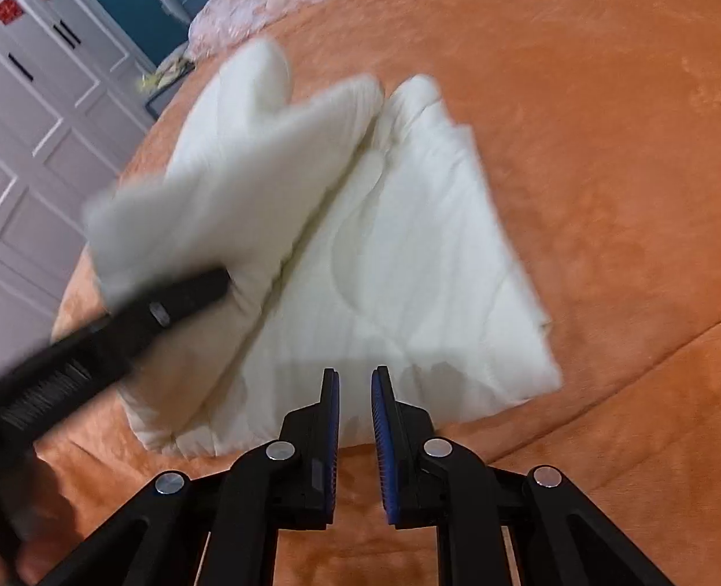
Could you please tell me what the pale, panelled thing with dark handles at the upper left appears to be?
It appears to be a set of cupboard or wardrobe doors.

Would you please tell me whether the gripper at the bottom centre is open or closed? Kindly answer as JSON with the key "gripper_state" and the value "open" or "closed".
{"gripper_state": "open"}

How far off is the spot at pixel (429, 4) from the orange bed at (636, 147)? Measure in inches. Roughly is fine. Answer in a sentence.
The orange bed at (636, 147) and the spot at pixel (429, 4) sit about 23 inches from each other.

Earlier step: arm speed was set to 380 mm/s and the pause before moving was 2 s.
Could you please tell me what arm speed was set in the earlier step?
The arm speed was set to 380 mm/s.

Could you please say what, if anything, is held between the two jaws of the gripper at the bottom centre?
Nothing is held between the jaws of that gripper.

